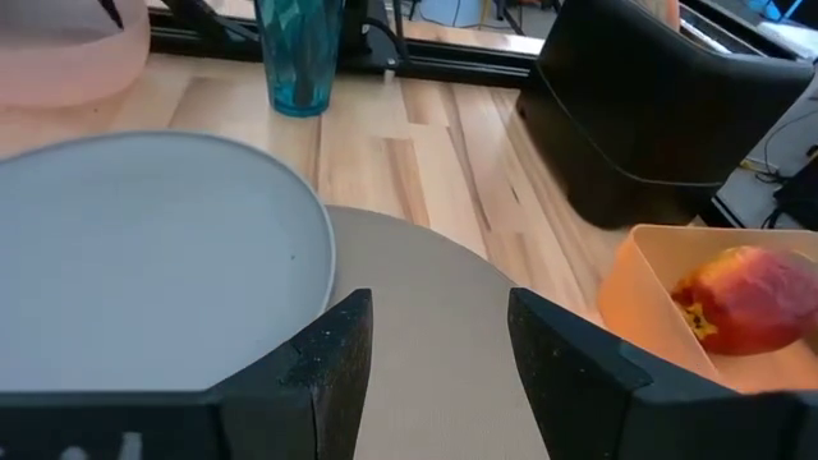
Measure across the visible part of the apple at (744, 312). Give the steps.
True size ~ 7.3 cm
Endpoints: (744, 247), (744, 354)
Size in the image = 354 - 247 = 107 px
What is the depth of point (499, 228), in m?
0.362
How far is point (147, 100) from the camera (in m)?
0.397
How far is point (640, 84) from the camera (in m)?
0.322
